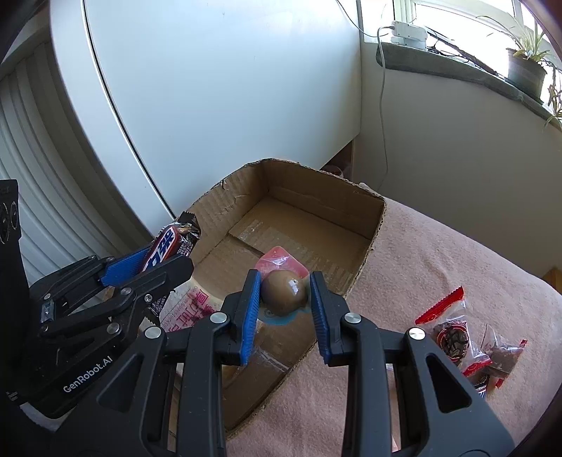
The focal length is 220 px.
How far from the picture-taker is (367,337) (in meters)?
0.065

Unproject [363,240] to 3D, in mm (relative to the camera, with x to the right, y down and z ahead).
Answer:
(90, 20, 226)

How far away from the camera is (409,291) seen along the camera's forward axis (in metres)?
0.182

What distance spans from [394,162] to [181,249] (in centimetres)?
68.1

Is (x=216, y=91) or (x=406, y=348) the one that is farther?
(x=216, y=91)

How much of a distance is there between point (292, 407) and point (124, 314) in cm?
14.6

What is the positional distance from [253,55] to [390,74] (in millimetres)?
426

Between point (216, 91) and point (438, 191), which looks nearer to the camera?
point (216, 91)

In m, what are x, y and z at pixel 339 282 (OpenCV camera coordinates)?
(0.056, 0.057, 0.199)

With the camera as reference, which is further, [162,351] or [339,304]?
[339,304]

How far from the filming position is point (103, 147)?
0.512 ft

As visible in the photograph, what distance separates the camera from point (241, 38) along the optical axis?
219mm

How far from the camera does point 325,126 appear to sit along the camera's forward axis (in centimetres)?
48.1

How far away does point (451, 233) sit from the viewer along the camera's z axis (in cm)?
21.3

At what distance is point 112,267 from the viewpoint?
0.113 metres

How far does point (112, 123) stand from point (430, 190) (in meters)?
0.773

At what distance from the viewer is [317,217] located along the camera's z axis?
0.260m

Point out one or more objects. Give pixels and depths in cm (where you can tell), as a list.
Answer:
- white cabinet (211,105): 24.8 cm
- pink cloth (457,281): 17.3 cm
- bar (165,250): 12.3 cm
- box (376,225)
- packaged brown egg (283,294): 10.9 cm
